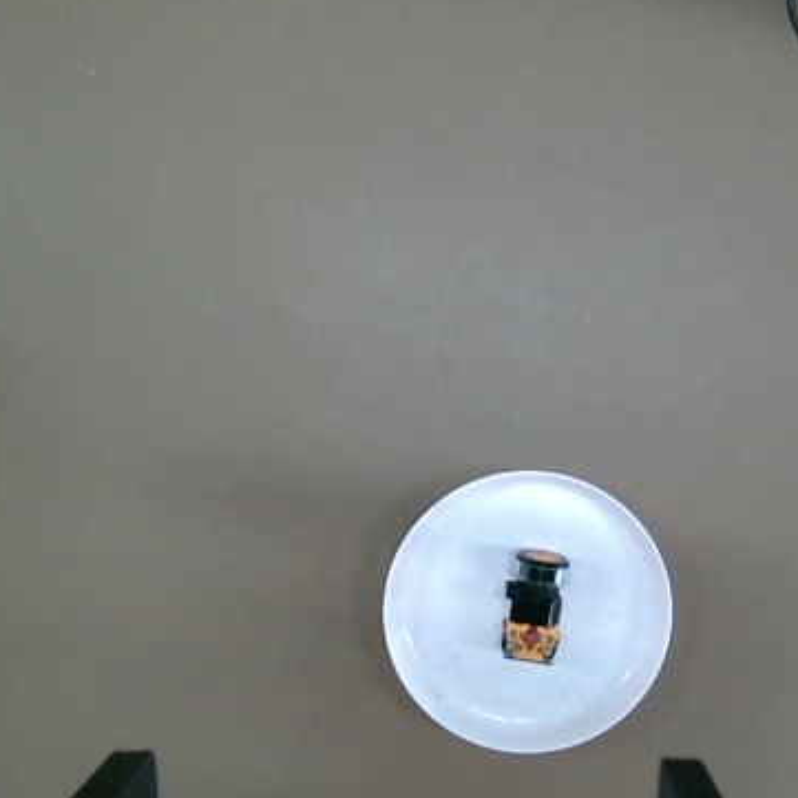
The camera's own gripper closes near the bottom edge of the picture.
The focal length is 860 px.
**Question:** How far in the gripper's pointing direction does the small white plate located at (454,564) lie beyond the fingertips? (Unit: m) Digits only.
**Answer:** 0.394

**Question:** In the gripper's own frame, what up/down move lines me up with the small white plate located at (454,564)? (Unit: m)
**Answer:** down: 0.050

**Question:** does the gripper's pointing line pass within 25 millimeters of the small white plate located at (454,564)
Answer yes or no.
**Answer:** no

